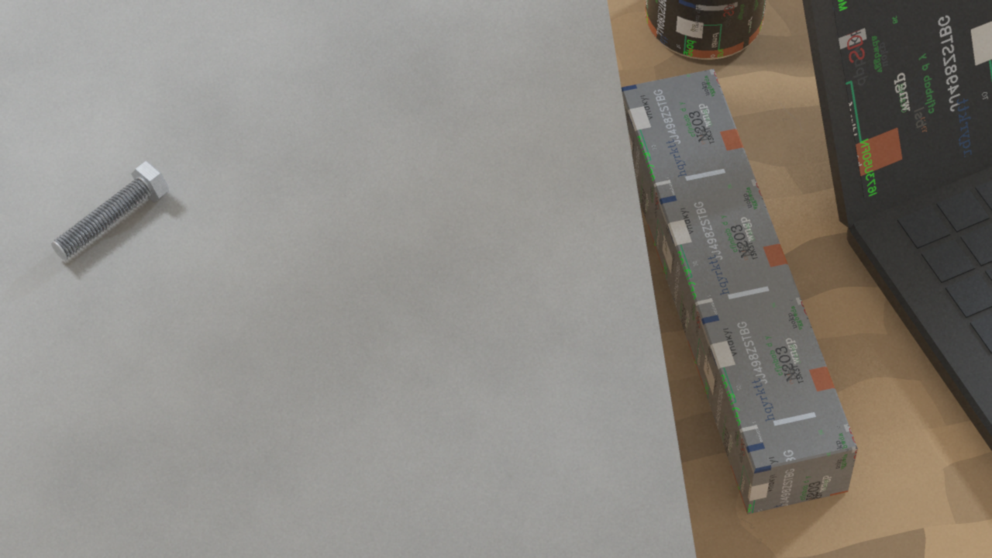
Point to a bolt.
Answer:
(112, 210)

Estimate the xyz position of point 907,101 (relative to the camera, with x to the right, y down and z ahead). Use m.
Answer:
(0.169, -0.073, 1.016)

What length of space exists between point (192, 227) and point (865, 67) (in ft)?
1.026

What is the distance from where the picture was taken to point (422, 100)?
85.8 cm

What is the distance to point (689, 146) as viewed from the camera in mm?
1024

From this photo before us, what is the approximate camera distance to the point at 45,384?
31.26 inches

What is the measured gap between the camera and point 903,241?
1.026m

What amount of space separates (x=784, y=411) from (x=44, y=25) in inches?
12.39

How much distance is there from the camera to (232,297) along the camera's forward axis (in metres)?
0.812

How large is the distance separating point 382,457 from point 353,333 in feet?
0.156

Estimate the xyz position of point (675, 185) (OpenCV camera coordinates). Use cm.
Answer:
(7.3, -3.8, 101.3)

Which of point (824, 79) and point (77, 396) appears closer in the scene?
point (77, 396)

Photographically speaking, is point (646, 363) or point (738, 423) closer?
point (646, 363)

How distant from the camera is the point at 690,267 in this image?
0.990 m

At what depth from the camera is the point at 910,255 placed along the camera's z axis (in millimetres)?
1022

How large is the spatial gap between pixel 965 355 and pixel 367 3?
29.0 centimetres

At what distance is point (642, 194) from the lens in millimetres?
1042
